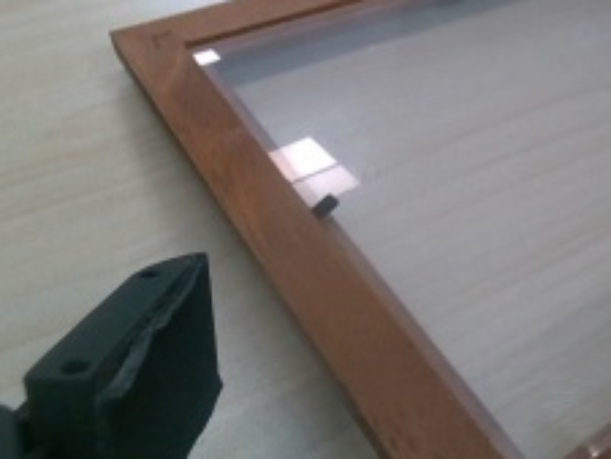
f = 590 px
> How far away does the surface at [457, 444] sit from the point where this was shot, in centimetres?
9.2 cm
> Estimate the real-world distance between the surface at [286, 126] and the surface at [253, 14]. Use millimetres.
43 mm
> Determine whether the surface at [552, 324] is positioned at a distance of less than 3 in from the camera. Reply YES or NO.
NO
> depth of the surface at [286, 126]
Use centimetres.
19.9 cm
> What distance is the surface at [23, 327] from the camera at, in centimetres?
15.8 cm
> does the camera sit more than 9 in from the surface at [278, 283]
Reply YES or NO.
NO
